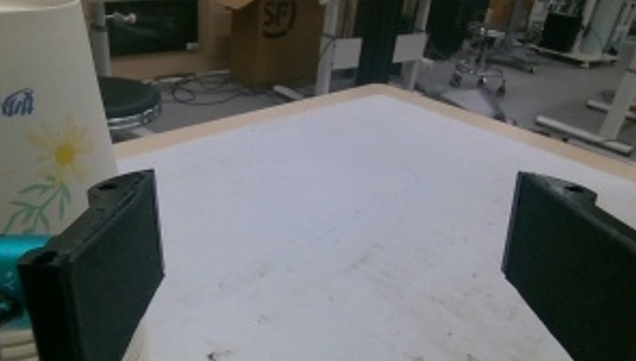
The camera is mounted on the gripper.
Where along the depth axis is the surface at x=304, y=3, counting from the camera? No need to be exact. about 2.7 m
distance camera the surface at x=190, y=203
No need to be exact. about 0.4 m
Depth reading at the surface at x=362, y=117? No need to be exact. about 0.6 m
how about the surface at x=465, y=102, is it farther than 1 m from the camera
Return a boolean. true
